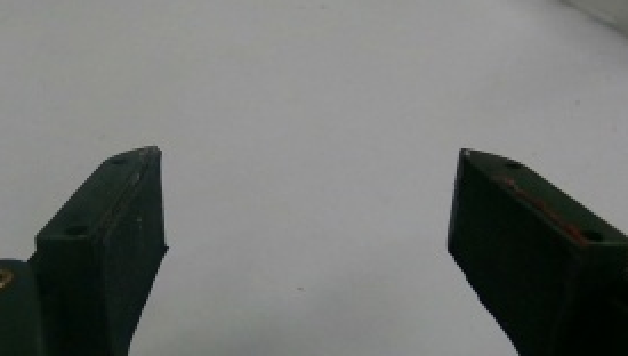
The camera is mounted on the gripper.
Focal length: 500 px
- closer to camera (point 423,304 vs point 103,138): Point 423,304
- camera depth of point 218,51: 11 inches
- point 375,44 depth estimate: 11 inches
- far object point 158,87 vs point 224,33: Point 224,33
- point 494,245 depth value: 4 inches
